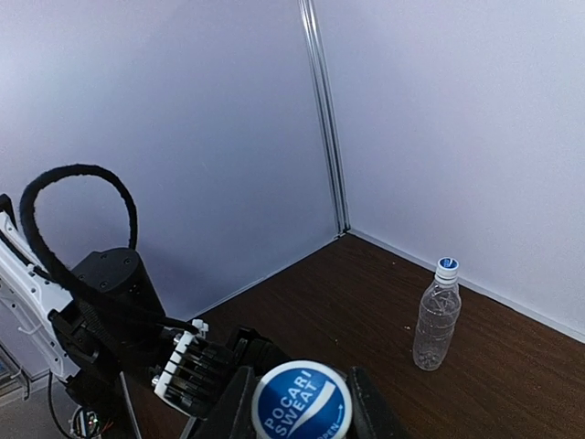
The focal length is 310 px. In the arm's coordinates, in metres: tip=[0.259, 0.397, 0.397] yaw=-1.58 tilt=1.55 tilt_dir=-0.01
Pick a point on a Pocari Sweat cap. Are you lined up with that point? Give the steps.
Pocari Sweat cap: at (302, 399)
Going straight down, the gripper lands at: (301, 383)
Offset right in the picture ~ 0.002 m
Offset up in the picture ~ -0.011 m
Picture right, in the arm's axes = (cos(yaw), sin(yaw)) = (cos(-1.58), sin(-1.58)) = (-0.009, -1.000)
Picture up, in the arm's axes = (-sin(yaw), cos(yaw)) = (1.000, -0.009)
Move = offset right * picture right + offset up * picture up = 0.002 * (-0.009, -1.000) + (-0.011) * (1.000, -0.009) = (-0.011, -0.002) m
Goal = tip + move = (0.259, 0.397) + (-0.011, -0.002) = (0.248, 0.395) m
Length of the move = sqrt((-0.011)**2 + (-0.002)**2) = 0.011 m
Lined up (within 0.02 m)? 0.011 < 0.02, so yes
